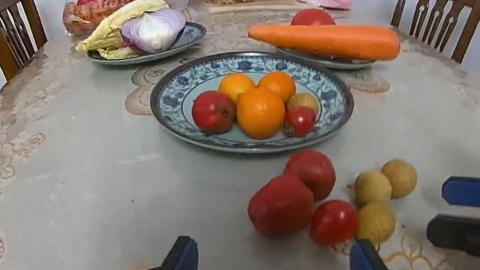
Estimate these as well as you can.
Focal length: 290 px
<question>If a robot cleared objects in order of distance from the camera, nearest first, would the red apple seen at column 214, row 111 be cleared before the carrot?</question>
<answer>yes</answer>
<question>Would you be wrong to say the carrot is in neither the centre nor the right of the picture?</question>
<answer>yes</answer>
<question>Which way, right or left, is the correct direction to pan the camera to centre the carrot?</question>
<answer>right</answer>
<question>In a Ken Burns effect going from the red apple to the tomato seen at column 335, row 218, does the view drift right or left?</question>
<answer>right</answer>
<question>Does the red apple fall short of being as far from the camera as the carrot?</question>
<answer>yes</answer>
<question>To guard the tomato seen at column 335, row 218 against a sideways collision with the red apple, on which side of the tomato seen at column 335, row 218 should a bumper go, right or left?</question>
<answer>left</answer>
